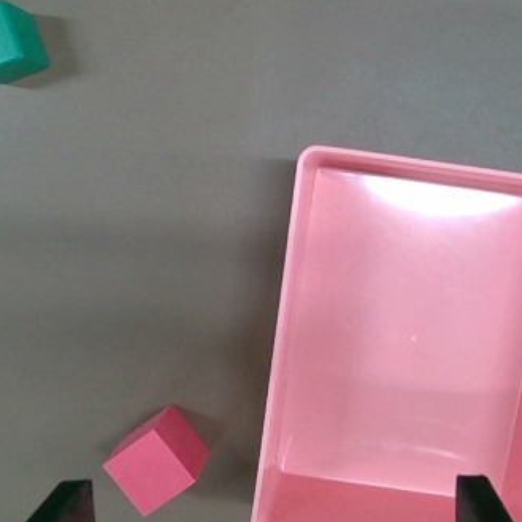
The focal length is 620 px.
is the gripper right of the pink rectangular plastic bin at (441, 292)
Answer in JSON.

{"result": false}

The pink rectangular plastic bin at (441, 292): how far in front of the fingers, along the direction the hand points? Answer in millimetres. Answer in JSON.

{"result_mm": 396}

